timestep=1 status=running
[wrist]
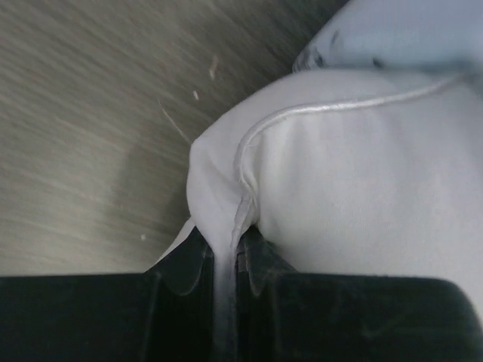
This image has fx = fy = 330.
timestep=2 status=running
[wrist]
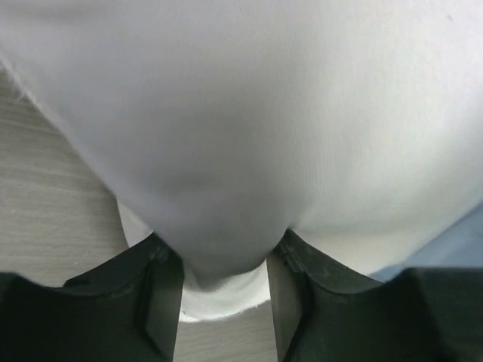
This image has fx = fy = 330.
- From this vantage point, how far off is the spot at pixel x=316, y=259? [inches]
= 3.6
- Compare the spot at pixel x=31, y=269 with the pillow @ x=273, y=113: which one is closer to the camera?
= pillow @ x=273, y=113
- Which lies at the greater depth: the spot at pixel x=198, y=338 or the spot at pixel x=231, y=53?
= spot at pixel x=198, y=338
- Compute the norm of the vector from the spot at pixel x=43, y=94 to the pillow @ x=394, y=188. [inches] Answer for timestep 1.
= 7.1
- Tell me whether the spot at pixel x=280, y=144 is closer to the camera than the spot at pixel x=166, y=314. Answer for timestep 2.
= no
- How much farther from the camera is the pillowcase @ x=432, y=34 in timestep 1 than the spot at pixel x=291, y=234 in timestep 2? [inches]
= 2.6
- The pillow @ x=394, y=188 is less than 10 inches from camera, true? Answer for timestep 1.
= yes
